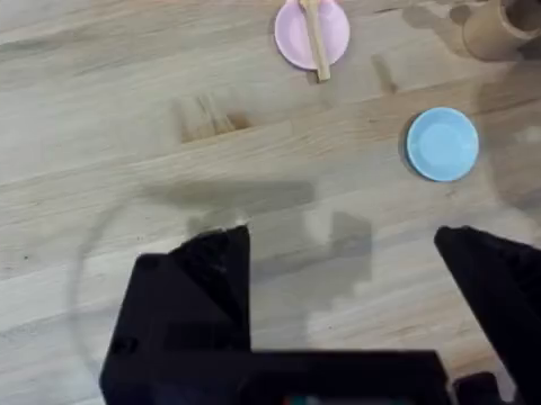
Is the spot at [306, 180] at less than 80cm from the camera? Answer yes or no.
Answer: yes
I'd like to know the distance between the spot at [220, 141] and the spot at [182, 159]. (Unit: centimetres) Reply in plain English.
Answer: Around 4.4cm, point to point.
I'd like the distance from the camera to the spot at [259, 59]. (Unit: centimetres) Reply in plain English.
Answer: 43.2cm from the camera.
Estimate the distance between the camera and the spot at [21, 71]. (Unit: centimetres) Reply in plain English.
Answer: 39.7cm, roughly.
